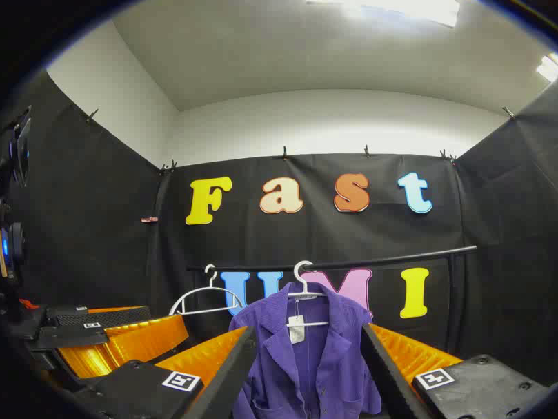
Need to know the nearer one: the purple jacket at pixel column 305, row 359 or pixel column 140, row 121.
The purple jacket at pixel column 305, row 359.
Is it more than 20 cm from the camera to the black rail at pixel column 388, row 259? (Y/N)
Y.
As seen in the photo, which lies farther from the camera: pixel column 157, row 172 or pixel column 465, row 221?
Pixel column 157, row 172.
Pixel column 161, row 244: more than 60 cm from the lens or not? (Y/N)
Y.
